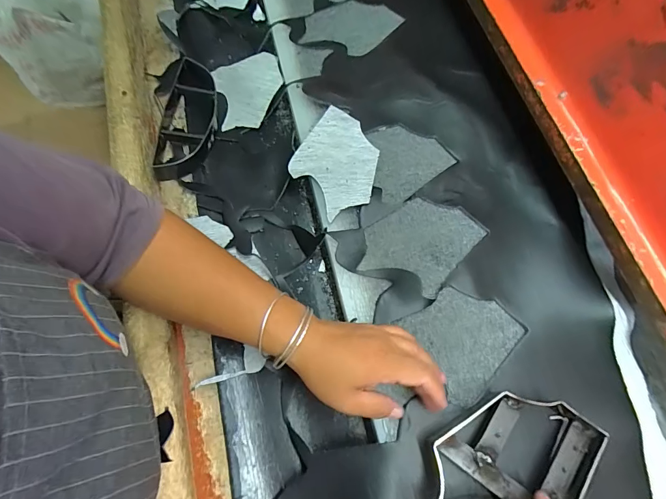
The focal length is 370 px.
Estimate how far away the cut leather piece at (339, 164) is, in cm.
45.5
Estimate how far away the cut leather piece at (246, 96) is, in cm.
52.5
